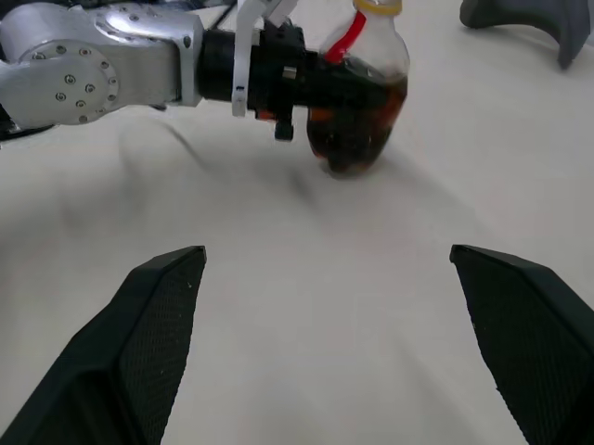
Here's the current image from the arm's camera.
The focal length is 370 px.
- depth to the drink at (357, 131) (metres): 0.281
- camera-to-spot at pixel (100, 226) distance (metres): 0.283
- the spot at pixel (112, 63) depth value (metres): 0.225
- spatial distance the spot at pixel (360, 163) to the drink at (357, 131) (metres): 0.035
